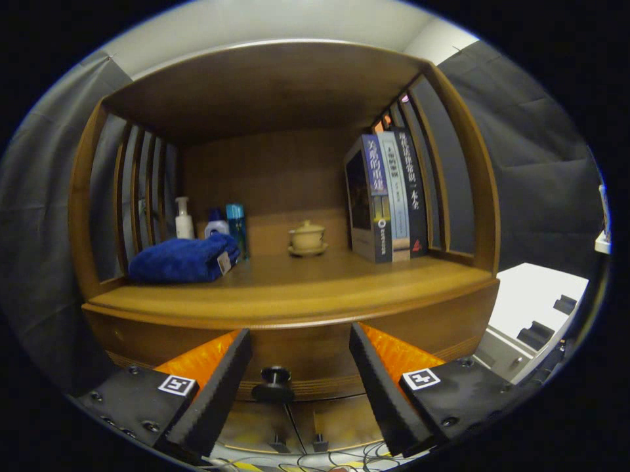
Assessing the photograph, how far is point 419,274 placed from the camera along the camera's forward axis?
26.9 cm

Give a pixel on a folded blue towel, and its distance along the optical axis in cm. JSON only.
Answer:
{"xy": [184, 261], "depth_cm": 31.4}

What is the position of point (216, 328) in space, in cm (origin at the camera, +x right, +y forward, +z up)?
(-8.6, 16.1, -9.5)

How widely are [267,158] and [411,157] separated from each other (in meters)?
0.38

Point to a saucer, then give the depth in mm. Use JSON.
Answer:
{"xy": [307, 253], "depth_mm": 469}

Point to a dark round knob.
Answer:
[275,376]

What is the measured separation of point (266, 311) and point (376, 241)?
0.744 feet

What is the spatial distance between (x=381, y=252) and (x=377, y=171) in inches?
6.26

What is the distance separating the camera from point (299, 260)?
0.45 meters

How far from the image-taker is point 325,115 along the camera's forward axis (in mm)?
523

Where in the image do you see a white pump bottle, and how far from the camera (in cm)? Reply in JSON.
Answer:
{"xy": [184, 220], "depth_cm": 50.7}

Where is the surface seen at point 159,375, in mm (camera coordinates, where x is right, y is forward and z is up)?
(-67, 55, -71)

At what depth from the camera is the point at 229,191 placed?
0.56m

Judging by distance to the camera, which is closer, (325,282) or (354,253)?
(325,282)

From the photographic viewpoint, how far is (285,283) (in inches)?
11.50

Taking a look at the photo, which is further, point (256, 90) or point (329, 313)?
point (256, 90)

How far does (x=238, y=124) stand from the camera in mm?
516

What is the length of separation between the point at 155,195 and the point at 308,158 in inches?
17.88

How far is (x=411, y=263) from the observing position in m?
0.33

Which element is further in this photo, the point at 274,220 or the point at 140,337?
the point at 274,220

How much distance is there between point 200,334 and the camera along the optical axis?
0.535 ft
